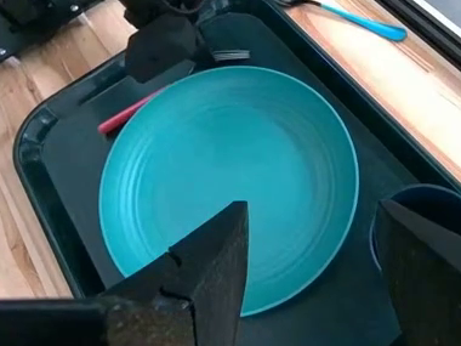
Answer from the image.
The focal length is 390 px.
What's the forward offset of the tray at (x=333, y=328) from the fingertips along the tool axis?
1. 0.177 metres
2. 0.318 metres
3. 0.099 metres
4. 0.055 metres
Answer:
1
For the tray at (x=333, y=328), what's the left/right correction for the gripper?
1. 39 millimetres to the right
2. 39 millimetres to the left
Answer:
1
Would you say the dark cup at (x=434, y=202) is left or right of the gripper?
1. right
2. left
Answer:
1
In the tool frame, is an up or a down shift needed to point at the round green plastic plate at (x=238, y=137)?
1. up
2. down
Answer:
2
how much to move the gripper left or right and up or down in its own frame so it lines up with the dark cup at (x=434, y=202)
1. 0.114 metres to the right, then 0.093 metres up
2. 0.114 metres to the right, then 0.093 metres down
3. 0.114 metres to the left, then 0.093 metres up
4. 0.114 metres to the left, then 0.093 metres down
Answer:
2
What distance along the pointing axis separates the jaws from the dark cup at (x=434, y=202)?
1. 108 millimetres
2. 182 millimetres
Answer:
2
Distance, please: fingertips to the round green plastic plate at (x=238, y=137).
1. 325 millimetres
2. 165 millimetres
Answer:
1
